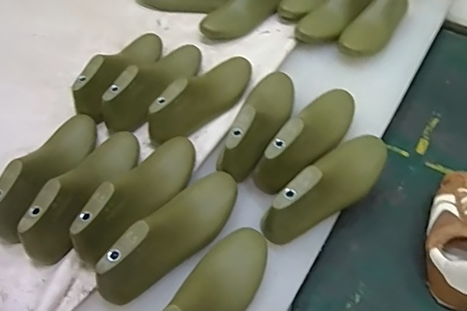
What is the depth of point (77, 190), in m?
0.581
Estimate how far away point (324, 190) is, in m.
0.567
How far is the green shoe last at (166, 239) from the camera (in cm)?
56.6
